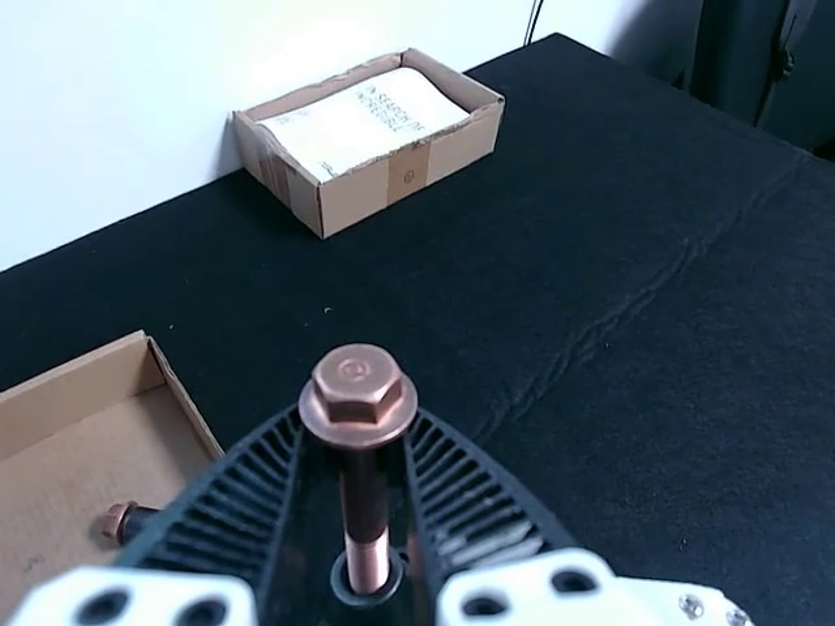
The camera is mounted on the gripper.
In the real world, the longest dimension of the box at <332, 205> is about 9.1 in.
Of the shiny copper-coloured bolt at <358, 403> and the box at <332, 205>, the camera is closer to the shiny copper-coloured bolt.
